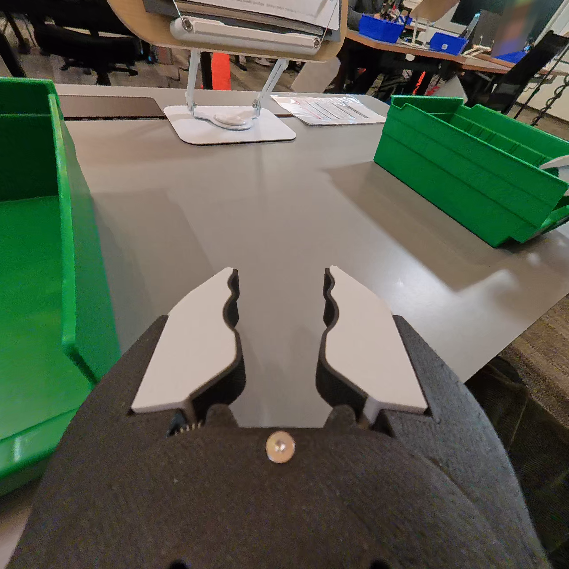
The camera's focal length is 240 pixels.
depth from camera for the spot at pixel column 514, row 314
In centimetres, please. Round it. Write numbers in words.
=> twenty-seven centimetres
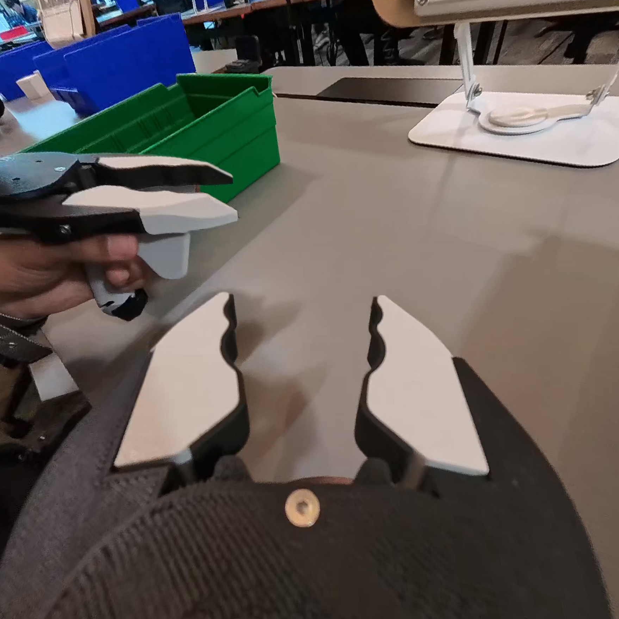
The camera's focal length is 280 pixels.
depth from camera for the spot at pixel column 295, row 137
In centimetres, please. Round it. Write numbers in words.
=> forty-seven centimetres
